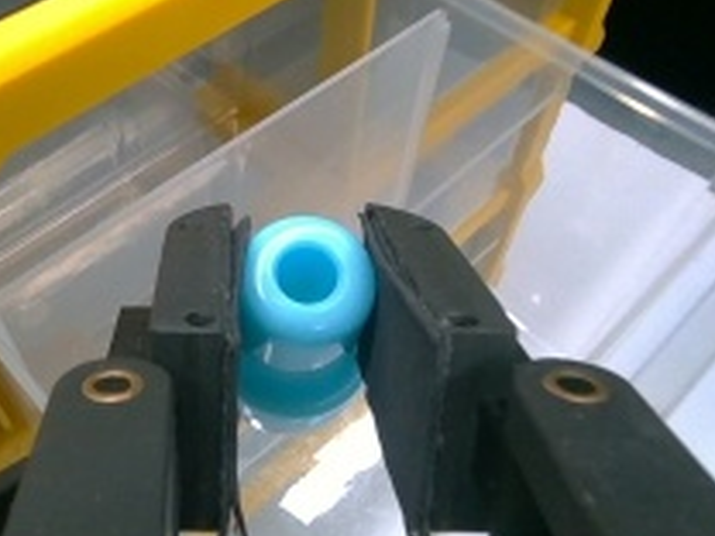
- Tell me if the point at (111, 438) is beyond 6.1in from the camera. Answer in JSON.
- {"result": false}
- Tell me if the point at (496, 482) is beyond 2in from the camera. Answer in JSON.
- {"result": true}
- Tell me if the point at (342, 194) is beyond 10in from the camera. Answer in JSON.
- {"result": false}
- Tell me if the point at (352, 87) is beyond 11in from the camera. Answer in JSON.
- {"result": false}
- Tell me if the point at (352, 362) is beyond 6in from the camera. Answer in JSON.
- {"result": false}
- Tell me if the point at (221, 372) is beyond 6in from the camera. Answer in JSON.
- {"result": false}
